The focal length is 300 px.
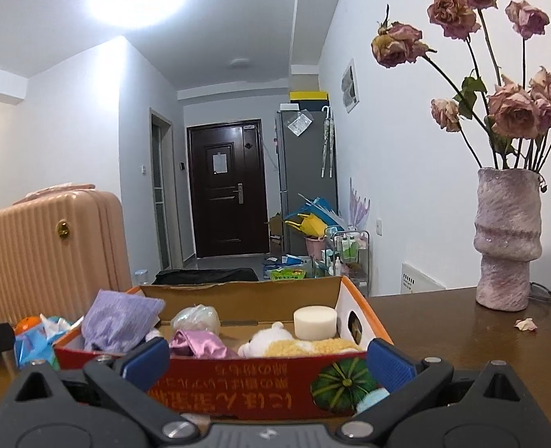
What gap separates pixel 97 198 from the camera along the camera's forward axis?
17.28 inches

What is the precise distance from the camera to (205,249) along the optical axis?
4.79 metres

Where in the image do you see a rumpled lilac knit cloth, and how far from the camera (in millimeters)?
(117, 321), 287 millimeters

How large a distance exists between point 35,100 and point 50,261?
333.9 centimetres

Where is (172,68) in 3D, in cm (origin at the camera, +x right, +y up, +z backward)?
(-131.1, 209.2, -347.5)

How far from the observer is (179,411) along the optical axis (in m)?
0.23

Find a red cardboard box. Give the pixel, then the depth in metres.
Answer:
(269, 387), 0.224 metres

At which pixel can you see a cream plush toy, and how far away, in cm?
(301, 344), 26.4 cm

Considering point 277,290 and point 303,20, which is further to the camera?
point 303,20

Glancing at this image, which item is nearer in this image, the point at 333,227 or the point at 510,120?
the point at 510,120

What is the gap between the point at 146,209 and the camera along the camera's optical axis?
10.158 feet

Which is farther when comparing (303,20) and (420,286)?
(303,20)

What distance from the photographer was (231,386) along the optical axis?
225 millimetres

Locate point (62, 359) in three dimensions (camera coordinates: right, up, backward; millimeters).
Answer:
(-217, -128, -229)

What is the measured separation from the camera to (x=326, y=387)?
0.22 meters

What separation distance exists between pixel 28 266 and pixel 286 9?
9.678 feet

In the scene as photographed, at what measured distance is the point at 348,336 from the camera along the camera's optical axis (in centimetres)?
35.4

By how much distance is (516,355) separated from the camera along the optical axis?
0.884 feet

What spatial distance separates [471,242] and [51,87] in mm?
3694

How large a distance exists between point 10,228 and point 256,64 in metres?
3.93
